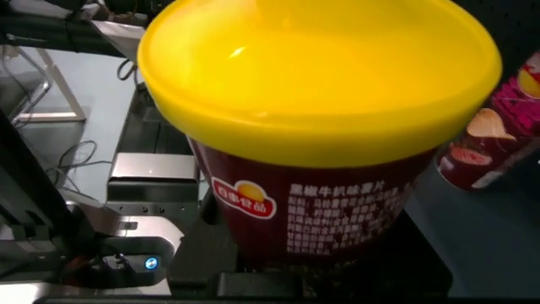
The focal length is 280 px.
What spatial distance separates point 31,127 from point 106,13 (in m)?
1.45

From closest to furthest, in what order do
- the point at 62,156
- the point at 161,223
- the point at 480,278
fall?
1. the point at 480,278
2. the point at 161,223
3. the point at 62,156

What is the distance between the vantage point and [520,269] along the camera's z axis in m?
0.28

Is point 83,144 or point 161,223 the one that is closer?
point 161,223

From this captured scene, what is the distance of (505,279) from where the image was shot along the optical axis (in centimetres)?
27.0

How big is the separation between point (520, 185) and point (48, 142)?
1753mm

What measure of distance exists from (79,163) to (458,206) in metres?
1.50

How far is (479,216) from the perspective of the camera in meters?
0.31

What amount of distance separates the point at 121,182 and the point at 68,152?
4.070ft

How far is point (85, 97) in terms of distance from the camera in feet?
5.18

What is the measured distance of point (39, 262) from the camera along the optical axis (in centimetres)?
27.4

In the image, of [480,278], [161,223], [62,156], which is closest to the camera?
[480,278]

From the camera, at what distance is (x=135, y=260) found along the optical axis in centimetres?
32.8

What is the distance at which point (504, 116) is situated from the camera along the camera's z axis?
30.8 cm

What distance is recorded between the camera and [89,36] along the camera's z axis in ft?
1.24

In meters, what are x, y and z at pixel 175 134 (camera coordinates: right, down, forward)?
(-0.143, -0.026, 0.428)

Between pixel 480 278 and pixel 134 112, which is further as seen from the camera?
pixel 134 112

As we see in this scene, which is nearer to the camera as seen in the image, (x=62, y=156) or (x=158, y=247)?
(x=158, y=247)

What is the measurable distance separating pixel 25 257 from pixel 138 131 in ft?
0.69

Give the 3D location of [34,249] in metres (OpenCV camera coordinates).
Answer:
(-0.229, 0.096, 0.271)

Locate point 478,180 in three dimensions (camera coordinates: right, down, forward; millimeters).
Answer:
(261, 36, 341)

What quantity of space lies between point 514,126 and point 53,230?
0.50m

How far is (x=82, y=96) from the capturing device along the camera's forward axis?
5.193 ft
